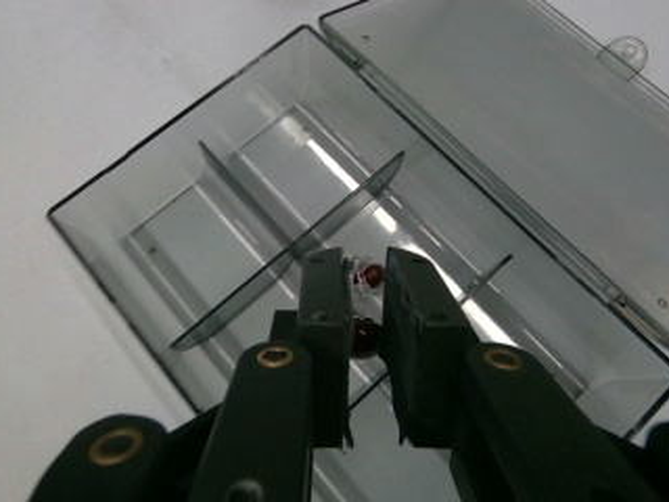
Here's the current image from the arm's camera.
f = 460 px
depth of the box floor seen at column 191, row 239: 0.198 m
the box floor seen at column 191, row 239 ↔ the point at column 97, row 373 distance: 0.067 m
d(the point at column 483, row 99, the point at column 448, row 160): 0.074 m
